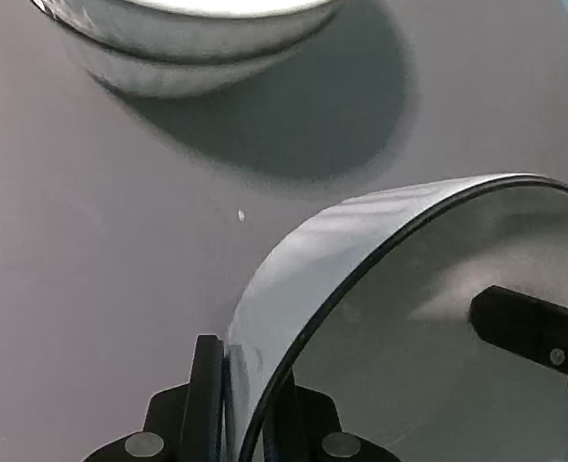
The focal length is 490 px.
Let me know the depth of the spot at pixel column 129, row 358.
16.4 centimeters.
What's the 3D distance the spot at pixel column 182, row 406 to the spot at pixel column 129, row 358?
7.5 centimeters.
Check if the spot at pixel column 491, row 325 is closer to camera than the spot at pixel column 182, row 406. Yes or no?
No.
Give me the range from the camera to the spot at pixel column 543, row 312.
14.1 centimeters.
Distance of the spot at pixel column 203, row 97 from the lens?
18.4 centimeters.
